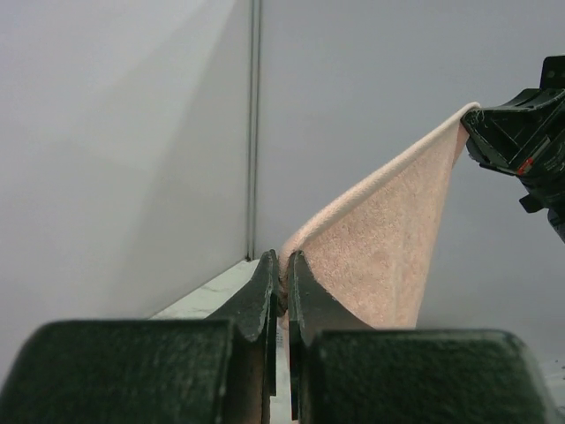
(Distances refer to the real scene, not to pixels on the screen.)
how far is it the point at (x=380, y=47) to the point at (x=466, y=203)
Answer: Approximately 0.413 meters.
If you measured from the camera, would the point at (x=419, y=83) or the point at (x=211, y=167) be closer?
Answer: Should be the point at (x=419, y=83).
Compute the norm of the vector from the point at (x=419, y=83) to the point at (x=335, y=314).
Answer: Estimated: 0.822 meters.
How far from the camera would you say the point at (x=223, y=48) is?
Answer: Depth: 0.917 meters.
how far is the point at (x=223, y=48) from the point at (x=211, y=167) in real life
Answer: About 0.324 meters.
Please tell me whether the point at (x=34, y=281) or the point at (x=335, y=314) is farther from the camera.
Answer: I think the point at (x=34, y=281).
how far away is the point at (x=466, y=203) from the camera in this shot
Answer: Depth: 0.794 meters.
